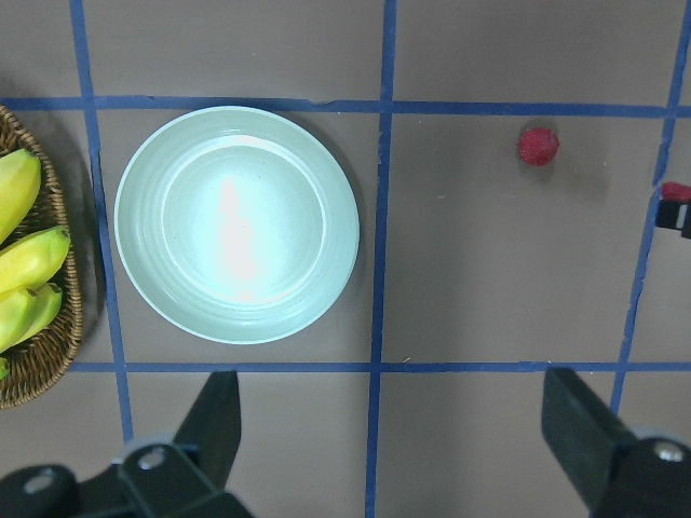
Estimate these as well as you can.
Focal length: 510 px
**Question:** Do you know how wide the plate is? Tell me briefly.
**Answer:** roughly 0.195m

